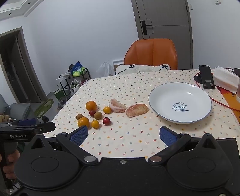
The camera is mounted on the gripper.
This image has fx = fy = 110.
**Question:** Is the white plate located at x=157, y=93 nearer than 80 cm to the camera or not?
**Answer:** yes

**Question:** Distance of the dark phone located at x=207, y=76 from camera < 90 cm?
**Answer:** yes

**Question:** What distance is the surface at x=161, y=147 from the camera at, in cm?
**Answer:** around 23.7 cm

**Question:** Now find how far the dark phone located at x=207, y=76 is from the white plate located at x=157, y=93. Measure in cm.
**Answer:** around 26.1 cm

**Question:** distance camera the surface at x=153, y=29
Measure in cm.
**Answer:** around 141.9 cm

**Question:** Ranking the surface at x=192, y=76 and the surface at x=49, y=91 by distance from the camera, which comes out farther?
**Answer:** the surface at x=49, y=91

